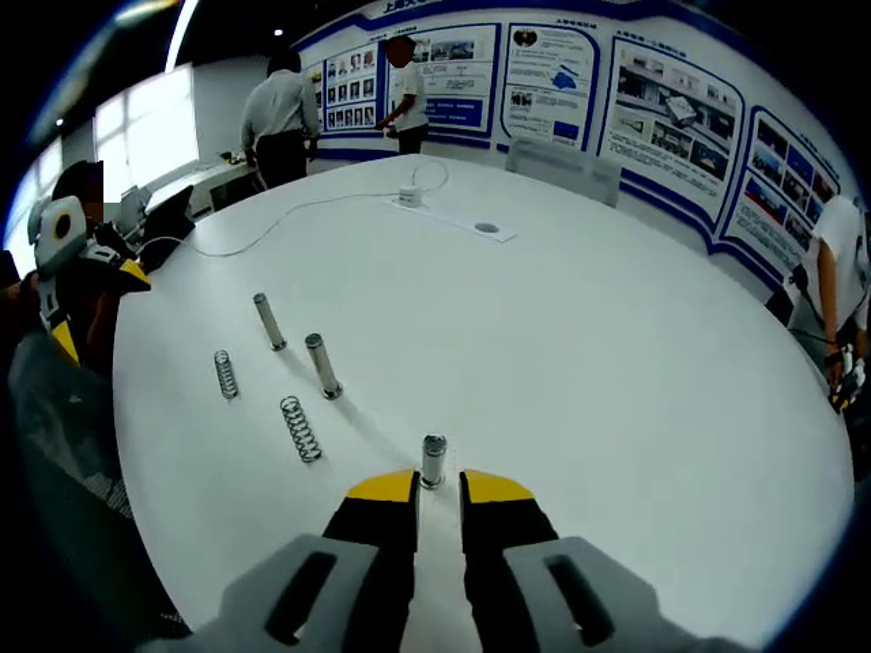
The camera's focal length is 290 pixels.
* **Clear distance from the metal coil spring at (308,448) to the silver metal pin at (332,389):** 2 cm
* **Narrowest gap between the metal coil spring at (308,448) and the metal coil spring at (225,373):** 5 cm
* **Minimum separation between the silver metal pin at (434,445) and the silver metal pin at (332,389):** 9 cm
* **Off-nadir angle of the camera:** 48°
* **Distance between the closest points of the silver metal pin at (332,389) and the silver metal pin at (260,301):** 7 cm
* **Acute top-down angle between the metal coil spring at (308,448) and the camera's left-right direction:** 55°
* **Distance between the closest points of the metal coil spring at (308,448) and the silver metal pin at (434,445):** 7 cm
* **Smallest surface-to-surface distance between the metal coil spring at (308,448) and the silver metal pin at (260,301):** 6 cm
